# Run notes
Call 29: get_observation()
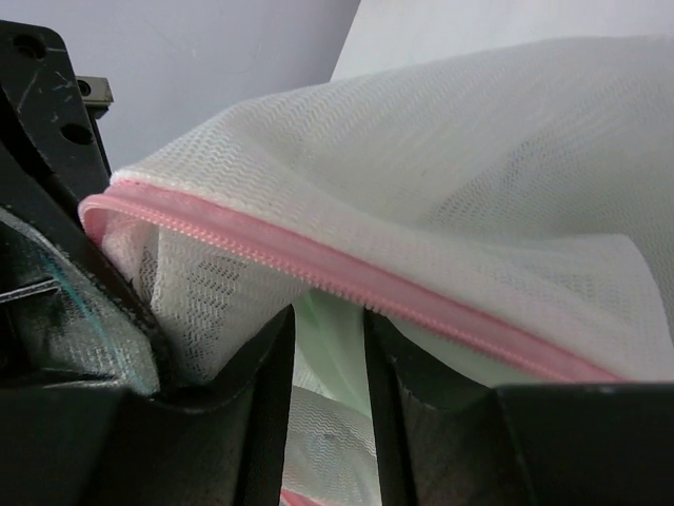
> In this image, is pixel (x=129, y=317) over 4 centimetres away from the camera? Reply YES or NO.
YES
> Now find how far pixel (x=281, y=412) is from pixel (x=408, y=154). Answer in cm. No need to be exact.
7 centimetres or so.
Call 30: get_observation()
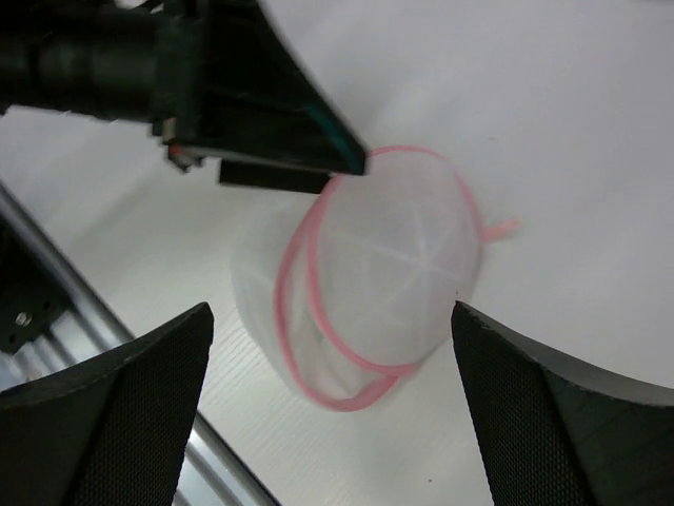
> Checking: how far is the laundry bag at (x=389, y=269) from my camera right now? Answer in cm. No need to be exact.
Depth: 35 centimetres.
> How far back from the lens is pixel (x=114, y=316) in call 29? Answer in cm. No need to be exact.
Its depth is about 7 centimetres.
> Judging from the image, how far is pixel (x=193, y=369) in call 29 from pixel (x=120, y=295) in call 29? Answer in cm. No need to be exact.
About 2 centimetres apart.
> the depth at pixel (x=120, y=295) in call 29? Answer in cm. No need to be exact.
Around 7 centimetres.
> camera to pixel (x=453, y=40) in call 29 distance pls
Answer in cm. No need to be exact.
It's about 31 centimetres away.
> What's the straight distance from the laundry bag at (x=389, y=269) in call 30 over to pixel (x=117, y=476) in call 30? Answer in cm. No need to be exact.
Roughly 28 centimetres.
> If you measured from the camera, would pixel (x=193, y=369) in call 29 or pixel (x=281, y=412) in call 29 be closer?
It looks like pixel (x=193, y=369) in call 29 is nearer.
